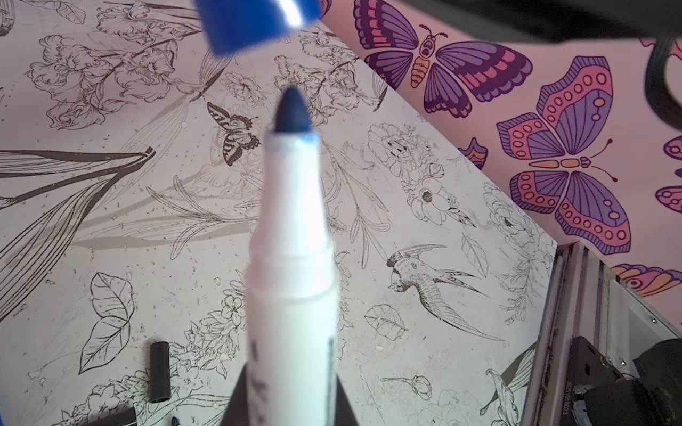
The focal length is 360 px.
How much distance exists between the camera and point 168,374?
24.4 centimetres

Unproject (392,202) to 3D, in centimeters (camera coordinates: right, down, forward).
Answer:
(6.3, -1.6, 48.8)

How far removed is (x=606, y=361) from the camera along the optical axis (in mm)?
512

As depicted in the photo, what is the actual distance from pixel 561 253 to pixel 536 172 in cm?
12.8

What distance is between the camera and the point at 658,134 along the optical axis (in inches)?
22.23

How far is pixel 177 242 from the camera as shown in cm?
30.3

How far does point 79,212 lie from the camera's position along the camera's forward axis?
0.269 m

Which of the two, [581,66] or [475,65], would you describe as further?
[475,65]

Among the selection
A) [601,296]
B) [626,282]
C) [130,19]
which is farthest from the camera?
[626,282]

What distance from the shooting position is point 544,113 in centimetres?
61.7

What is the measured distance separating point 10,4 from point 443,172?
603 mm

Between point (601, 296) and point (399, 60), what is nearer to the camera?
point (601, 296)

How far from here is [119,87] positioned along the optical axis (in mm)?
351

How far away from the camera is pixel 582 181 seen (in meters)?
0.638

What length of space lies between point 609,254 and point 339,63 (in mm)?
535

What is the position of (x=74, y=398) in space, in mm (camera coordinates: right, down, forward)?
(-171, 111, 217)

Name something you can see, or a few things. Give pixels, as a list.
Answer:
- white pen [289,287]

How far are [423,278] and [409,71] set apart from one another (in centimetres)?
40.8
